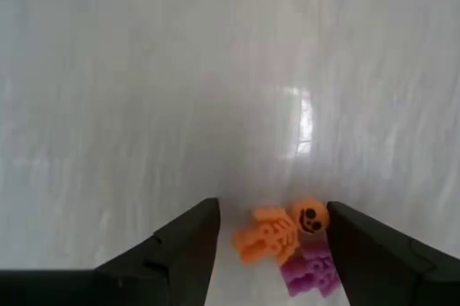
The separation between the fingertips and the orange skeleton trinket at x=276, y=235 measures 11 mm.
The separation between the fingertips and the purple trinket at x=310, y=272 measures 25 mm.
